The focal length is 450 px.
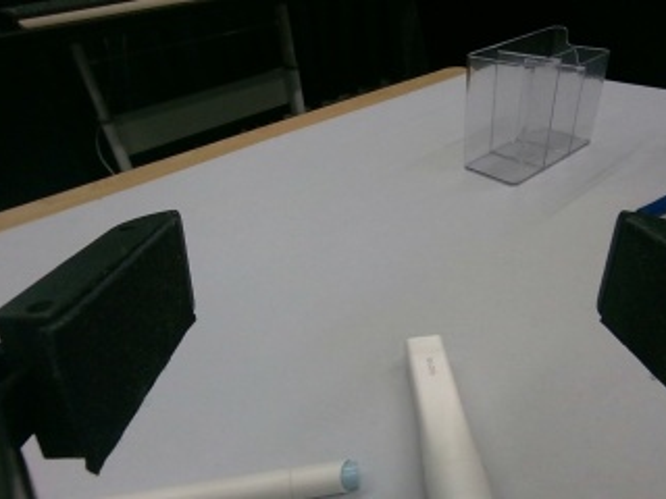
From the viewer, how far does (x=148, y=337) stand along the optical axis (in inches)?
3.10

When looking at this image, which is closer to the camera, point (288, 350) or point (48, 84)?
point (288, 350)

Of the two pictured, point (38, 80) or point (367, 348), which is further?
point (38, 80)

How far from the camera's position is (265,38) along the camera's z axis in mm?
2017

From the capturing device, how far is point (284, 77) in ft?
6.24

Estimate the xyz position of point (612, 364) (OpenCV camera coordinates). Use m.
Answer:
(0.146, 0.060, 0.224)

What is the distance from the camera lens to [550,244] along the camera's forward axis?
31.5 centimetres

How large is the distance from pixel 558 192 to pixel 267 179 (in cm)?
27.2

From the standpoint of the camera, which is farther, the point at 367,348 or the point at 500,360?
the point at 367,348

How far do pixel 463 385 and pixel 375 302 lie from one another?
8.1 centimetres

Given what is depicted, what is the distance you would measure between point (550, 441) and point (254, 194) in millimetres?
325

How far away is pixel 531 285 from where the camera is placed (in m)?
0.28

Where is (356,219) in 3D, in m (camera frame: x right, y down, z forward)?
(0.020, -0.025, 0.375)

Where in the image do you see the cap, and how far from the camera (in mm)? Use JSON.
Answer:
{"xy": [325, 479], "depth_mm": 187}

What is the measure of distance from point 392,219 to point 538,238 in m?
0.11

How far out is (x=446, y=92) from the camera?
0.64m

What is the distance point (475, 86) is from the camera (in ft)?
1.23

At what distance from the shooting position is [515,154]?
0.38 m
